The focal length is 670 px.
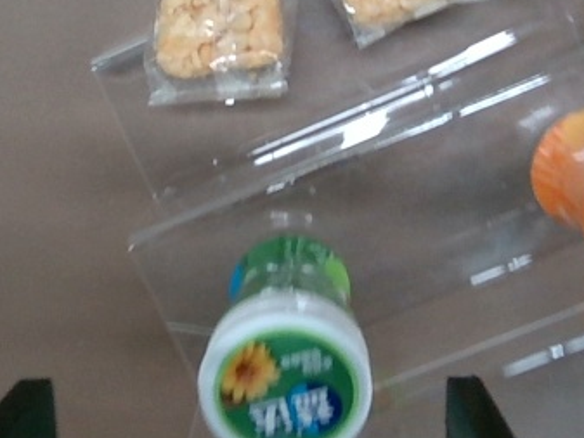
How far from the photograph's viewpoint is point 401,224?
0.376 m

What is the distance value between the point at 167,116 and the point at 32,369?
17.4cm

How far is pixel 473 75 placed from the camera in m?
0.352

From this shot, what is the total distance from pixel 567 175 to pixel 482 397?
0.142 meters

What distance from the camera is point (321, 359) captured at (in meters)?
0.212

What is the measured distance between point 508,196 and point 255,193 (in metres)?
0.140

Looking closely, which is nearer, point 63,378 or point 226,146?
point 226,146

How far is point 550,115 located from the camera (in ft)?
1.165

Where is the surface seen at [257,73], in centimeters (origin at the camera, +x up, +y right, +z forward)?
(6.7, -1.6, 30.1)

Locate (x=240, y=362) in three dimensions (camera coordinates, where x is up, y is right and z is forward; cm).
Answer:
(-4.4, -1.6, 21.2)

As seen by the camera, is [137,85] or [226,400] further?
[137,85]

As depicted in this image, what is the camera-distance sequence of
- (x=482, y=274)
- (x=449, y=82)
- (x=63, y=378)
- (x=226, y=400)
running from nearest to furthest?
(x=226, y=400) < (x=449, y=82) < (x=482, y=274) < (x=63, y=378)

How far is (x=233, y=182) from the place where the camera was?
37.2 cm

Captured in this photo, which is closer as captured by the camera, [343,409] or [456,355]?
[343,409]

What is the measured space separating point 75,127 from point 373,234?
0.176m

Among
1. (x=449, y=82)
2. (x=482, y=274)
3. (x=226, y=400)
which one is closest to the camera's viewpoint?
(x=226, y=400)

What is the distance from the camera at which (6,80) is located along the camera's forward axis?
0.361 m

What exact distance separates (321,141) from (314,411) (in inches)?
7.09

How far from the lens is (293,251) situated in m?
0.273

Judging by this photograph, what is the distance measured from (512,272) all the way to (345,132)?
125 millimetres

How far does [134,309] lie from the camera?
39.5 centimetres

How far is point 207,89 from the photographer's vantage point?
306 mm

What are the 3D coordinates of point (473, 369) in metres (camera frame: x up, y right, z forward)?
(-0.088, 0.107, 0.399)
